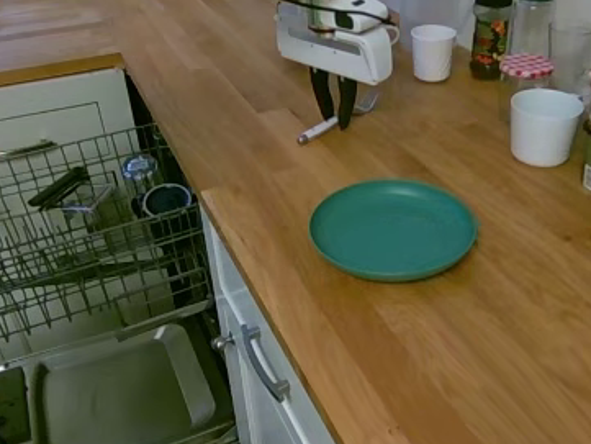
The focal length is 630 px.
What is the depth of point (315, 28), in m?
0.894
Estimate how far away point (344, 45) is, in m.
0.888
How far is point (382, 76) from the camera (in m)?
0.882
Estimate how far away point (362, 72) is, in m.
0.887
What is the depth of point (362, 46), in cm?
85.4
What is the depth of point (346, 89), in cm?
93.7
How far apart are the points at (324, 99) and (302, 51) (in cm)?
8.2
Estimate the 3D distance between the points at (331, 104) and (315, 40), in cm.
11.5
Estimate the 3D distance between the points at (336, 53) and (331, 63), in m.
0.021
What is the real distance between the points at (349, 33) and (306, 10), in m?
0.068
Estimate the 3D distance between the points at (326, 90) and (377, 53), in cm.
14.8
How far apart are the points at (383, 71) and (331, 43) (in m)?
0.090
